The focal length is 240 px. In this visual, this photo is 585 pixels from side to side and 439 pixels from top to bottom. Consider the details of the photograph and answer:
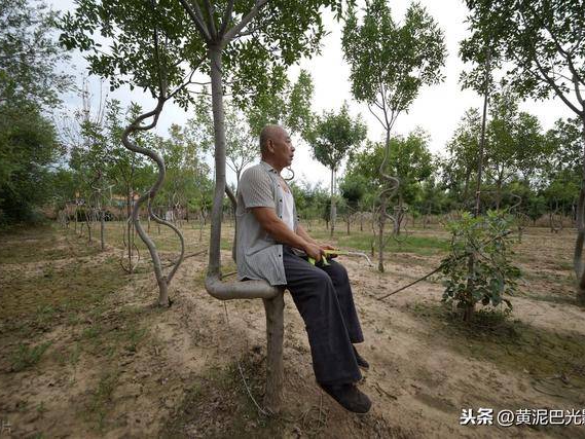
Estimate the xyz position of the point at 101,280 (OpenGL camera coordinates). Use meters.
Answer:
(-5.05, -1.60, -6.13)

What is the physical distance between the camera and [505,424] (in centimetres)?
229

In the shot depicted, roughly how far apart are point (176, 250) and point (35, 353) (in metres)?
8.34

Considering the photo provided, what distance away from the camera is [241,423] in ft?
6.73

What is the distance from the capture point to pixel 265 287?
179 centimetres

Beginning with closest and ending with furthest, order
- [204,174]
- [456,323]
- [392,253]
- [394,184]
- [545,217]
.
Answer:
[456,323], [394,184], [392,253], [204,174], [545,217]

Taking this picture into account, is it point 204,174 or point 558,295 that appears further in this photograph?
point 204,174

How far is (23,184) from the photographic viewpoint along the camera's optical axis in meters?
13.1

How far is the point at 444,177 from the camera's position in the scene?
64.8ft

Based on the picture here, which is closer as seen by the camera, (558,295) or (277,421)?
(277,421)

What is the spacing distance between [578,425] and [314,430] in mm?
2411

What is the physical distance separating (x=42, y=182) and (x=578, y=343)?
75.8 feet

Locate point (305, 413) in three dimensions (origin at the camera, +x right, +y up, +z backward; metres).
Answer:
(0.11, -1.74, -2.17)

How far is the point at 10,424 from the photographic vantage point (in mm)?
1994

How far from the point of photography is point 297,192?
30194mm

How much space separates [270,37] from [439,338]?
492 centimetres

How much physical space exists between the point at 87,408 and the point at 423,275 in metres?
7.69

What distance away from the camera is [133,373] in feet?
8.83

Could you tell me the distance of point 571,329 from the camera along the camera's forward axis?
395 centimetres

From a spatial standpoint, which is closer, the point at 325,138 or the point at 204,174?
the point at 325,138

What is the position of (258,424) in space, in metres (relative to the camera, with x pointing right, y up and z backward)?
(-0.30, -1.75, -2.05)

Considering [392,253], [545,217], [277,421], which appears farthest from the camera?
[545,217]

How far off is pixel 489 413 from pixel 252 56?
4.91 metres
